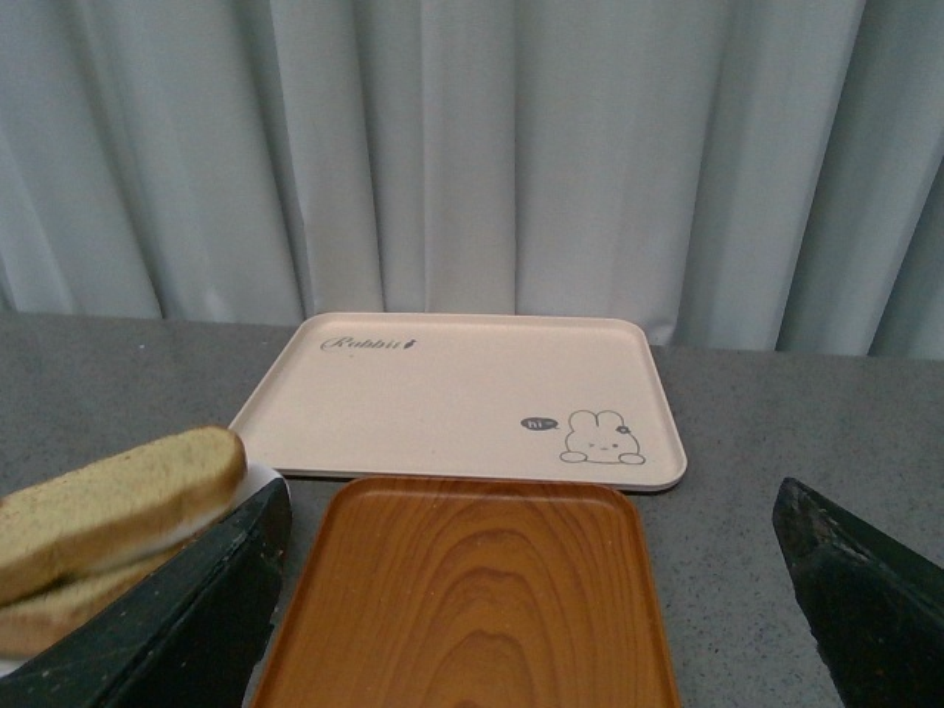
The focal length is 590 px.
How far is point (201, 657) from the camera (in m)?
0.072
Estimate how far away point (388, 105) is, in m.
0.565
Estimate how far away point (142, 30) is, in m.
0.541
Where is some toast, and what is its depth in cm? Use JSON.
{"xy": [120, 509], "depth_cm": 30.7}
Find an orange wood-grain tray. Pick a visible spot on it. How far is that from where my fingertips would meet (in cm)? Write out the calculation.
Where the fingertips would meet: pixel (519, 492), depth ≈ 10.0 cm
Orange wood-grain tray: pixel (469, 593), depth ≈ 36.7 cm
Ahead = object depth - fingertip depth = 36.7 - 10.0 = 26.7 cm
Right of the fingertips ≈ -1.0 cm
Down from the fingertips ≈ 12.3 cm
Distance = √(ahead² + right² + down²) = √(26.7² + (-1.0)² + 12.3²) = 29.4 cm
